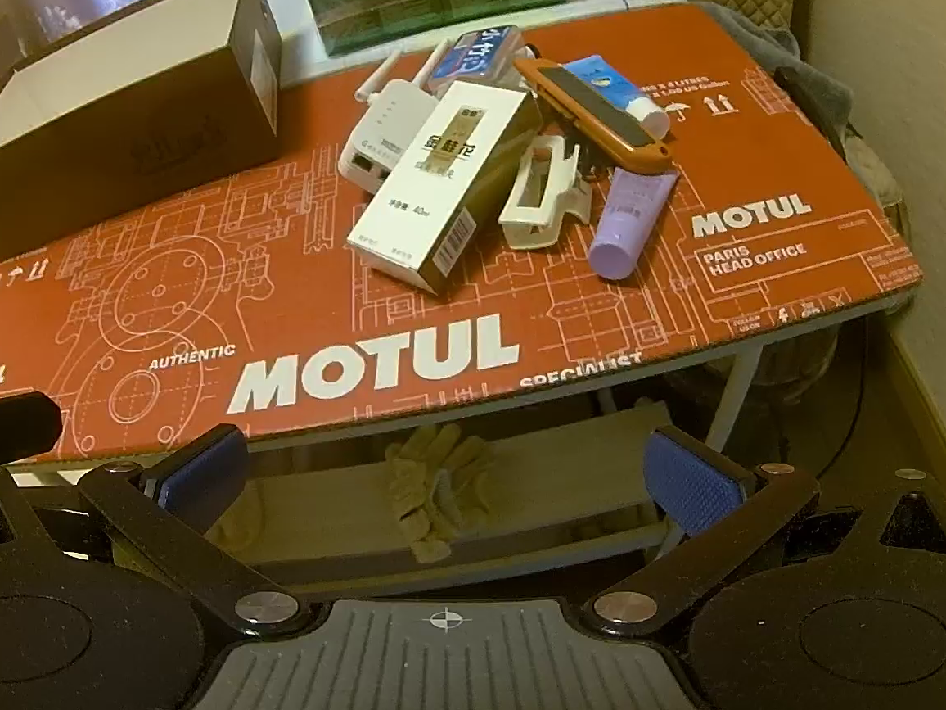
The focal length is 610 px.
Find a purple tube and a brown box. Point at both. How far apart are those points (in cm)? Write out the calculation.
Purple tube: at (635, 200), depth ≈ 36.5 cm
Brown box: at (153, 103), depth ≈ 44.6 cm
Gap in the image plane ≈ 37.0 cm
Depth gap = 44.6 − 36.5 = 8.1 cm
Distance = √(gap in the image plane² + depth gap²) = √(37.0² + 8.1²) = 37.9 cm
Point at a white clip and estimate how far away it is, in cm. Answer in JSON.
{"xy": [549, 188], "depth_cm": 38.4}
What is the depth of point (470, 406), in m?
0.334
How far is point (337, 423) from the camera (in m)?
0.334
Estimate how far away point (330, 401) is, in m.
0.344
